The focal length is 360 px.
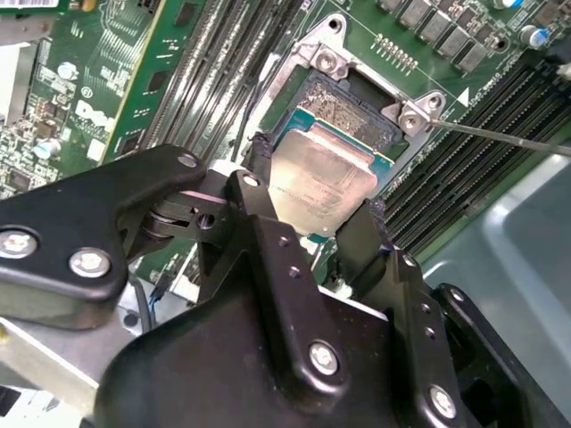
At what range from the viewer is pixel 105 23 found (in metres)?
0.152

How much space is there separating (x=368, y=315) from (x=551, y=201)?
127 millimetres

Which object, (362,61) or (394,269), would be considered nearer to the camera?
(394,269)

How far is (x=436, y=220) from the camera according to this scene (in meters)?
0.189

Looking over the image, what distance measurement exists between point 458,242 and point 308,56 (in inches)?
4.96

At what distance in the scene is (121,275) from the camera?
63 millimetres

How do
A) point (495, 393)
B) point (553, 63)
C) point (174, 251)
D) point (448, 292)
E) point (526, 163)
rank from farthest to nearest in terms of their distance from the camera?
point (174, 251) > point (526, 163) > point (553, 63) > point (448, 292) > point (495, 393)

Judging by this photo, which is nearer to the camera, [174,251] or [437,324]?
[437,324]

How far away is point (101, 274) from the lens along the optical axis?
0.060 metres

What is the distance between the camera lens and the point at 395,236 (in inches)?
7.76

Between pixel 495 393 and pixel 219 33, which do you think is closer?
pixel 495 393

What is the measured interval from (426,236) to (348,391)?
147mm

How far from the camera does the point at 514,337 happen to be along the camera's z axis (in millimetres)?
141

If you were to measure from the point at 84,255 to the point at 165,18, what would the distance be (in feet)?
0.321

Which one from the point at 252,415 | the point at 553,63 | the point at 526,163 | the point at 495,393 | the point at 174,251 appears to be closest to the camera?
the point at 252,415

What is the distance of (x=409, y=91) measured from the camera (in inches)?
6.18

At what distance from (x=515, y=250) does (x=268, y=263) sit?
0.461ft

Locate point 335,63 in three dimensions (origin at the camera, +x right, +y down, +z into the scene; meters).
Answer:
(0.021, -0.062, 0.148)

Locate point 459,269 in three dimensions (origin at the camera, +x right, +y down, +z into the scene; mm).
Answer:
(92, 30, 184)

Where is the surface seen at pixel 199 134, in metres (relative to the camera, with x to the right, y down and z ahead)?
(-0.041, -0.038, 0.173)

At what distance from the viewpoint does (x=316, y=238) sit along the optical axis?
16.4 cm

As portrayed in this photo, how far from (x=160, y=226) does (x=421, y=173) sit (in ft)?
0.429

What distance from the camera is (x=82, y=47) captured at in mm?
158
